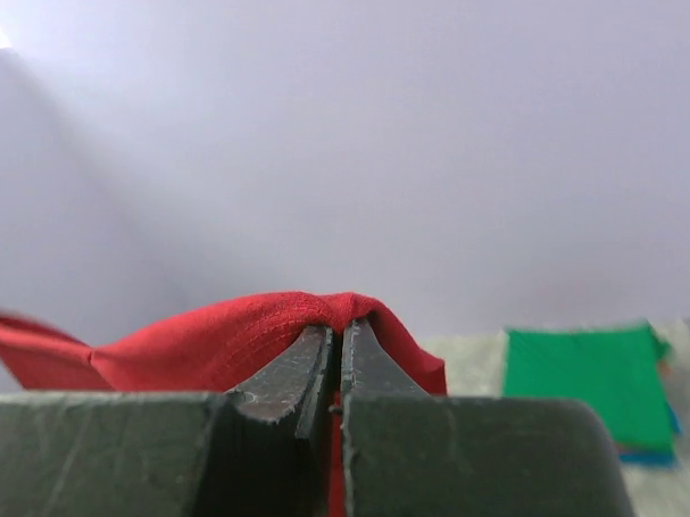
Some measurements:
(1) Tell me how far it is between pixel <418, 88> and pixel <573, 111>. In centimeters, please. Digits only.
Solution: 24.1
(2) Tell me how far into the scene pixel <545, 96> sits, measured from the camera. In centimeters, please. Digits only.
Solution: 66.8
(3) Estimate the depth separation of pixel <366, 280> relative to pixel <418, 88>. In centimeters, please. Digits only.
Solution: 27.5
(4) Could you estimate how far pixel <573, 111> is from the camera? In centimeters, please. Digits only.
Solution: 66.9
(5) Need to know if pixel <532, 240> is further from the camera than pixel <450, 308>.
Solution: No.
(6) Estimate the camera's range to pixel <439, 335>. In centimeters, please. Digits only.
Solution: 102.2
(7) If you stretched a string from pixel <532, 240> straight to pixel <366, 280>, how long would it be? In centimeters, please. Digits only.
Solution: 35.9
